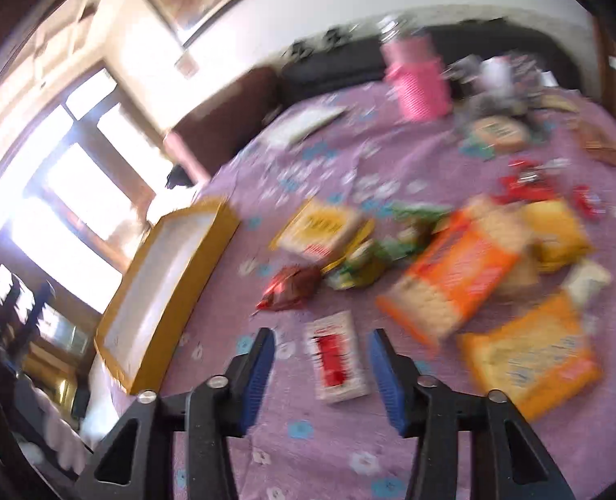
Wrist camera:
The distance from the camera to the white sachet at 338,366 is 17.0 cm.
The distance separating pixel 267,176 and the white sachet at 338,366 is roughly 35.7 cm.
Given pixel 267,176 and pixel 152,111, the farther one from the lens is pixel 152,111.
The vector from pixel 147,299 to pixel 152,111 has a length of 342.2 cm.
